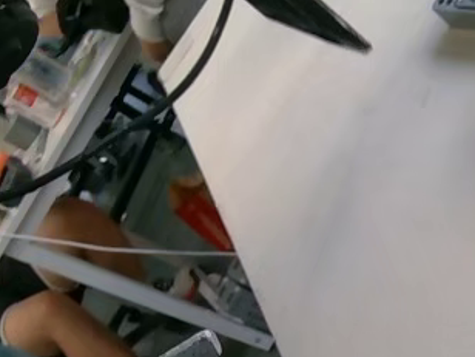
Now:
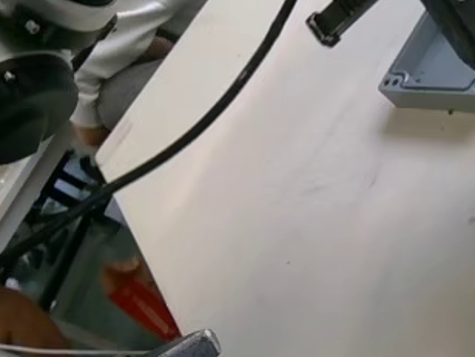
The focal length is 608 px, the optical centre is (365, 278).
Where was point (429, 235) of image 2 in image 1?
[473, 161]
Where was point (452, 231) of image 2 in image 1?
out of view
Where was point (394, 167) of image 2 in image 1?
[444, 91]
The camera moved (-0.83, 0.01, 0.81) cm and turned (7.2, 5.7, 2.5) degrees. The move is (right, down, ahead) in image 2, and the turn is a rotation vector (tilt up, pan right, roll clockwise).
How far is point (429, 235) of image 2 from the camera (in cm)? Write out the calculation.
Same point in image 1: (473, 161)
Lens distortion: small
Without the rotation = (473, 161) rotated by (-7.2, -5.7, -2.5) degrees = (407, 237)
Parallax in x = 407 - 429 = -22 px
Pixels from centre = 407 - 365 = 42 px
Depth = (focal length * move right - pixels from centre * move ahead) / parallax = (608 * (-0.83) - 42 * 0.81) / (-22) = (-504.64 - 34.02) / (-22) = -538.66 / (-22) = 24.5 cm
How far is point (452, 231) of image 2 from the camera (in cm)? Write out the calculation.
Same point in image 1: out of view, so can't triangulate
Depth: about 23.8 cm
